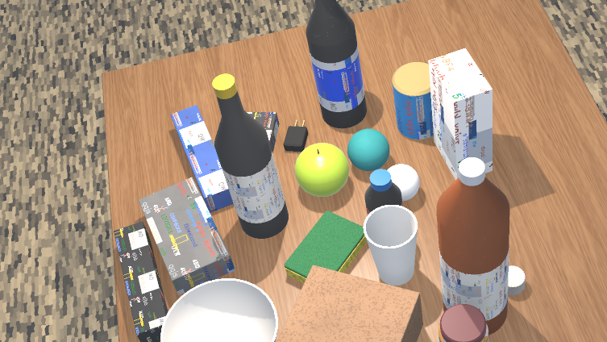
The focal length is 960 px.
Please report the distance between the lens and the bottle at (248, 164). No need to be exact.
4 ft
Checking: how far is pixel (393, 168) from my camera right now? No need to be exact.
5 ft
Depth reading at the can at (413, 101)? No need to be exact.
5 ft
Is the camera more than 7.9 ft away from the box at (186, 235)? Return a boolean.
false
